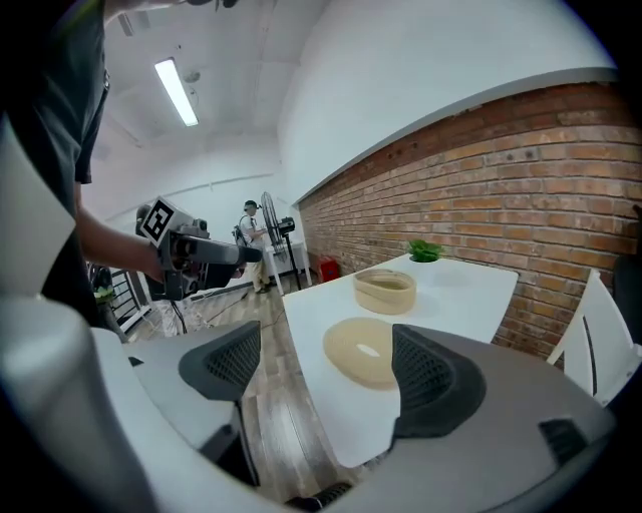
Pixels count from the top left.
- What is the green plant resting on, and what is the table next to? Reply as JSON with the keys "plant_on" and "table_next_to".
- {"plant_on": "white table", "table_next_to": "brick wall"}
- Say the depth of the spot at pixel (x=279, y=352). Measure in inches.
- From the look of it, the spot at pixel (x=279, y=352) is 46.8 in from the camera.
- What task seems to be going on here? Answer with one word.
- Manipulation
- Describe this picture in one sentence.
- A wide-angle view past a gripper's dark fingers shows a white table with a beige container, a flat beige oval piece and a green plant beside a brick wall, with people and a fan off to the left.
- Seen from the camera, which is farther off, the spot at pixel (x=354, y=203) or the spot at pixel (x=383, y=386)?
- Of the spot at pixel (x=354, y=203) and the spot at pixel (x=383, y=386), the more remote from the camera is the spot at pixel (x=354, y=203).
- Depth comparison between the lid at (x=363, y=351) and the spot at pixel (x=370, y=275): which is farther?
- Of the lid at (x=363, y=351) and the spot at pixel (x=370, y=275), the more remote from the camera is the spot at pixel (x=370, y=275).
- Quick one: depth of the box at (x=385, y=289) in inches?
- The box at (x=385, y=289) lies at roughly 15.5 in from the camera.
